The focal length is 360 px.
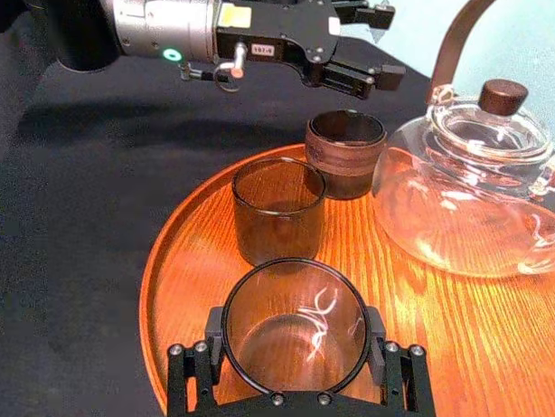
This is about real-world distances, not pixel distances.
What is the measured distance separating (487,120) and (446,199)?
0.06 m

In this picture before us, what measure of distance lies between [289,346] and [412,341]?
3.19 inches

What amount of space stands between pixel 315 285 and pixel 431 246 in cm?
10.5

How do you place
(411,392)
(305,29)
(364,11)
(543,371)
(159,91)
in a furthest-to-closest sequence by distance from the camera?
(159,91), (364,11), (305,29), (543,371), (411,392)

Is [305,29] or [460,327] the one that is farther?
[305,29]

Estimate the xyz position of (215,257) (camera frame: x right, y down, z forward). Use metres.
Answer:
(-0.047, 0.037, 0.272)

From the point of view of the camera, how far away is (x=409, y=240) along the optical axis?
0.26 m

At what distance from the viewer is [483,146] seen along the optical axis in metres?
0.23

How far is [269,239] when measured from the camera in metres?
0.24

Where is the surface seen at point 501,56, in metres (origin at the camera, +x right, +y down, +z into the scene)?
(0.291, -0.198, 0.457)

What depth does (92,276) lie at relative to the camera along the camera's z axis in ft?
0.86

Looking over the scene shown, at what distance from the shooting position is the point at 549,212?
213mm

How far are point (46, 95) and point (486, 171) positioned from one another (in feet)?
1.87

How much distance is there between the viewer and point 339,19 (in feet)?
1.05

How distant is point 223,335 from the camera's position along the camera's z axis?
0.533 ft

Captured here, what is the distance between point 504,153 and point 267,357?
190 millimetres

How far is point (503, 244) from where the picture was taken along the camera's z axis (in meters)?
0.23

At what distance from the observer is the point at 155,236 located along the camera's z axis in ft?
0.97

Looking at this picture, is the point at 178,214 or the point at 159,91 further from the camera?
the point at 159,91

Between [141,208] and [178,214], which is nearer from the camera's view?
[178,214]

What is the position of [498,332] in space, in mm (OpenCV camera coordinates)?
(142, 80, 224)

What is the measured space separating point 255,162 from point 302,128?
18.8 cm

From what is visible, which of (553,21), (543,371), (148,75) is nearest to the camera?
(543,371)
